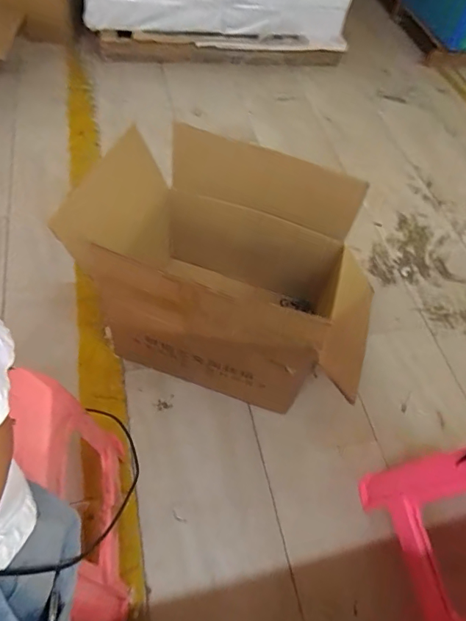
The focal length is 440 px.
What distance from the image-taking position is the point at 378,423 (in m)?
1.106

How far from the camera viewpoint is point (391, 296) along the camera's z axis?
53.09 inches

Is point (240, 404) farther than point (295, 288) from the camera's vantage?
No

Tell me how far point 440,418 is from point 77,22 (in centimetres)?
216.0

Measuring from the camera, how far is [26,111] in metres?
1.874

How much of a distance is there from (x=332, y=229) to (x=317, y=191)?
0.348ft

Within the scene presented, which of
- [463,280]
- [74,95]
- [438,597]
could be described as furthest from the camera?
[74,95]

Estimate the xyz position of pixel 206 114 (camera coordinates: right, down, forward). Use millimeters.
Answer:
(-119, -872, 1977)

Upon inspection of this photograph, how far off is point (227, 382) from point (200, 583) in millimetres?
411

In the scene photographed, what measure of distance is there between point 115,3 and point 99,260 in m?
1.664

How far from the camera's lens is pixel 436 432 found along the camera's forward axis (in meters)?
1.100

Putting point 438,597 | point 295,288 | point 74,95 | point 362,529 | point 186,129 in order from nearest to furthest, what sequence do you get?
point 438,597
point 362,529
point 186,129
point 295,288
point 74,95

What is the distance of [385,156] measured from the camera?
1738mm

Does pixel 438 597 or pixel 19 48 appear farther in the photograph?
pixel 19 48

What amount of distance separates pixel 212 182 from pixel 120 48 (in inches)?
48.82

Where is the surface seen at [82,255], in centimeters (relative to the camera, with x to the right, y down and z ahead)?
(-28.6, -10.6, 84.6)

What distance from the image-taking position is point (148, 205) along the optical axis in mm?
1220

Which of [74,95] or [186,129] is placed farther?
[74,95]

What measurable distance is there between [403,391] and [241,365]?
0.483m

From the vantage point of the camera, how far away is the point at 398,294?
1352 millimetres

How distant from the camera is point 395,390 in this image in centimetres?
115.7

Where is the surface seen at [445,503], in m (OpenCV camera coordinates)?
(0.509, 0.461, 1.063)

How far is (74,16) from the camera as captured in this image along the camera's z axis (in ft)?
6.497
